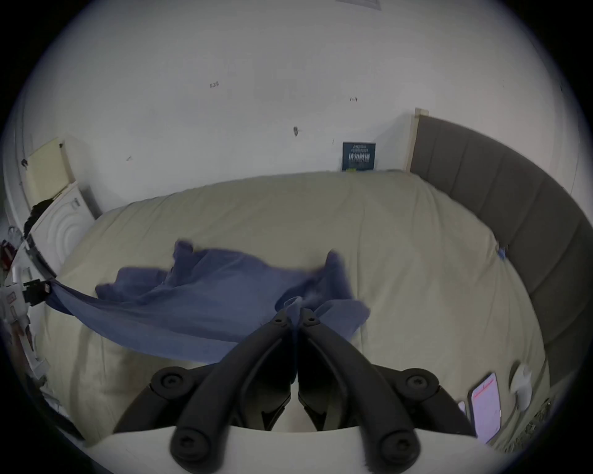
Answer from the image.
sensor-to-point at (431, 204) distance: 0.456 metres
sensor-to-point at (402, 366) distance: 0.180 metres
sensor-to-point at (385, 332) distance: 0.225 metres
